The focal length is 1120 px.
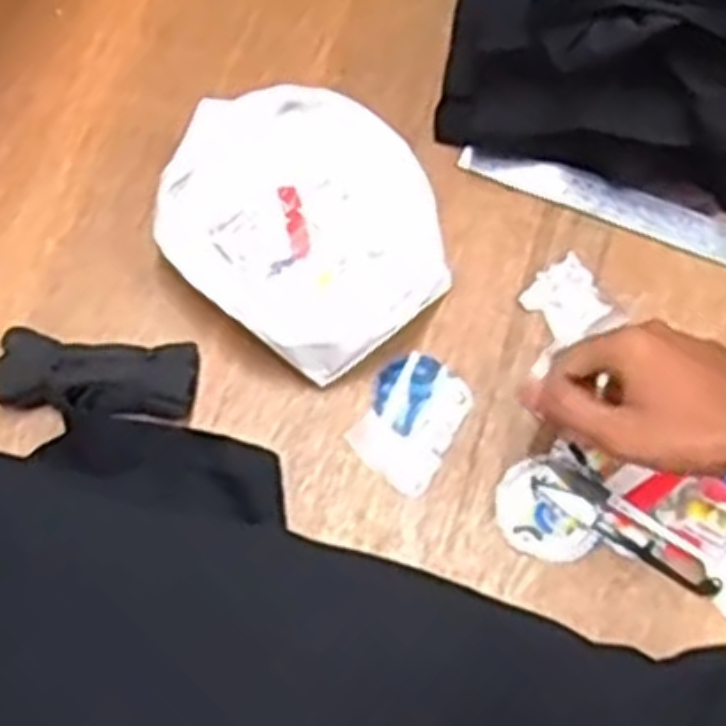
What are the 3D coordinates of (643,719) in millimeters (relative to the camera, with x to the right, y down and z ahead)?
(149, 189, 615)

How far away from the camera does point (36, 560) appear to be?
2.040 feet

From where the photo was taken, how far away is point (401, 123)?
2.562 feet

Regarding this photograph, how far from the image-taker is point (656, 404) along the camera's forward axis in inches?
22.55

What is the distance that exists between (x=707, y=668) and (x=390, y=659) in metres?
0.171

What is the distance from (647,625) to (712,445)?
0.168m

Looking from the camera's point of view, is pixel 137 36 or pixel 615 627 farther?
pixel 137 36

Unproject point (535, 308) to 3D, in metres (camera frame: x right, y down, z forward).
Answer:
(0.113, -0.036, 0.739)

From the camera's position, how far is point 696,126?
2.257ft

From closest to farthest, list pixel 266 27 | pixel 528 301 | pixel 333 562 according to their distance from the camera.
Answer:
pixel 333 562
pixel 528 301
pixel 266 27

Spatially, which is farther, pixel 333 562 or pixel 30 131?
pixel 30 131

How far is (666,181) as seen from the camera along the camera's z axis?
747 millimetres

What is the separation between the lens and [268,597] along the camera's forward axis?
0.643m

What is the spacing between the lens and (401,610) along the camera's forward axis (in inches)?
25.18

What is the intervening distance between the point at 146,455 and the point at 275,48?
318 mm

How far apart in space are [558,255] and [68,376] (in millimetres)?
329

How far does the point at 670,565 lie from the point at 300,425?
24.0 cm

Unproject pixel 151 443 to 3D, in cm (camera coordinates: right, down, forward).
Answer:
(-13.0, 4.9, 68.9)

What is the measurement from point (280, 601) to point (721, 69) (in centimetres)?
39.9

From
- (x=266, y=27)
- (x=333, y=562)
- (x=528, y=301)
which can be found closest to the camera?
(x=333, y=562)

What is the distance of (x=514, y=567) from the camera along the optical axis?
2.249ft

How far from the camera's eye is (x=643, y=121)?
0.690 m
